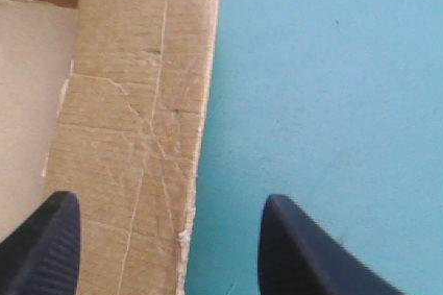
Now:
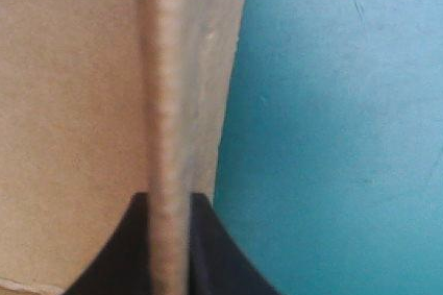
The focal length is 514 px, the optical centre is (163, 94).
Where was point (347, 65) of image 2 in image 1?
hidden
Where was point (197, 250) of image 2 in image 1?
on the gripper
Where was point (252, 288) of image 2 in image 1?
on the gripper
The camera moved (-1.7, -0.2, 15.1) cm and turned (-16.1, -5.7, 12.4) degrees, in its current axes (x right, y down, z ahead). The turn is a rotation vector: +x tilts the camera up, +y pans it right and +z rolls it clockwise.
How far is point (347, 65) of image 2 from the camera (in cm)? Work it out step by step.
Match in image 1: hidden, so can't triangulate
Estimated depth ~ 19.4 cm
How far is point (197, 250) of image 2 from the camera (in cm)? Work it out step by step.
Match in image 1: it moves with the camera, so can't triangulate
Estimated depth ~ 9.2 cm
